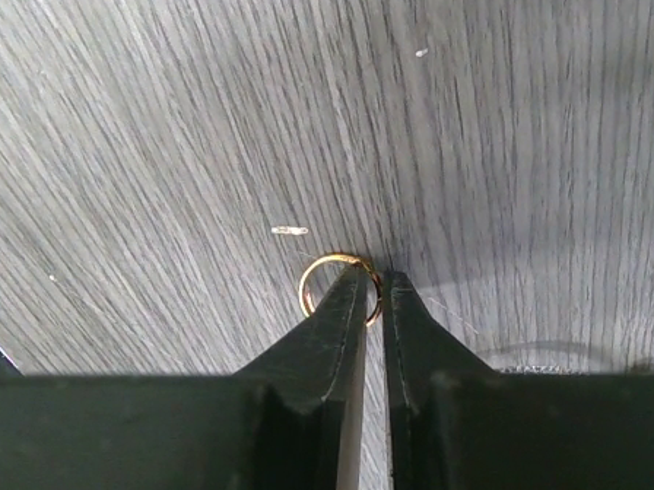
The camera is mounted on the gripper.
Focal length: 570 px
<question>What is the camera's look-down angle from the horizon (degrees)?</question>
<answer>48°</answer>
